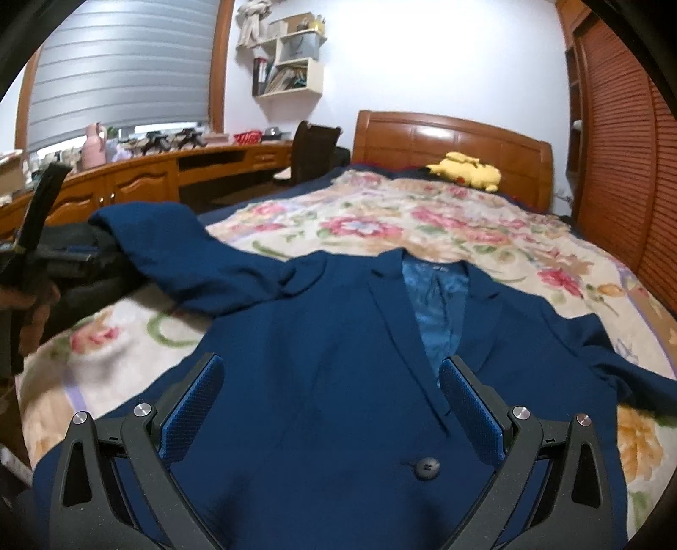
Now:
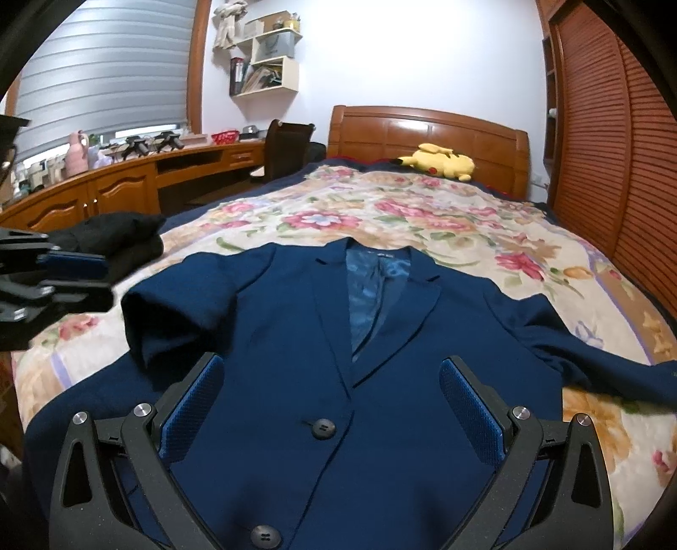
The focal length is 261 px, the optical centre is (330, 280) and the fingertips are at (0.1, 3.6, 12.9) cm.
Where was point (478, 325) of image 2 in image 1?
[543, 345]
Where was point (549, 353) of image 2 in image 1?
[606, 372]
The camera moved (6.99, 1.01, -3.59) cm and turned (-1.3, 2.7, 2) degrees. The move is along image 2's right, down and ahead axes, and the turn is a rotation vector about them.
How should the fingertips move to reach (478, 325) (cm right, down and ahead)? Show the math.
Same point in image 1: (543, 345)
Lens distortion: too large to triangulate
Depth by eye: about 28.9 cm
Right of the camera: about 18.7 cm
Down from the camera: about 5.6 cm
From the fingertips = (right, down, depth) - fingertips = (18.7, 5.6, 28.9) - (0.1, 3.6, 12.9) = (18.6, 2.0, 16.0) cm
Between the fingers? no
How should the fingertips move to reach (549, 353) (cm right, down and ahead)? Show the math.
Same point in image 1: (606, 372)
Lens distortion: too large to triangulate
Depth by eye: about 21.0 cm
Right of the camera: about 24.9 cm
Down from the camera: about 8.3 cm
From the fingertips = (right, down, depth) - fingertips = (24.9, 8.3, 21.0) - (0.1, 3.6, 12.9) = (24.8, 4.7, 8.1) cm
Between the fingers? no
